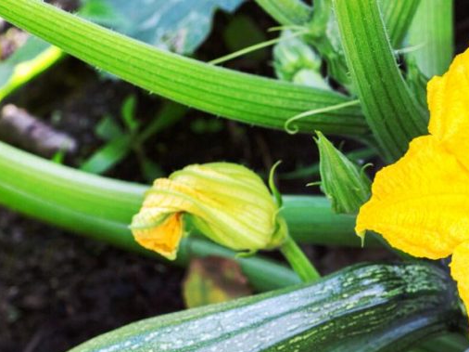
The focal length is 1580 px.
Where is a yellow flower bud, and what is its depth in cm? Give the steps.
Pixel: (209, 210)
Edges: (139, 210), (277, 208)
Apparent size = sqrt((277 - 139)^2 + (210 - 208)^2) = 138 px
True size: about 6.4 cm
Distance = focal length * true size / apparent size = 1580 * 6.4 / 138 = 73.3 cm
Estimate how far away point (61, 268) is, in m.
1.052
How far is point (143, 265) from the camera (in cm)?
104.3
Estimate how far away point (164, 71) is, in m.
0.716
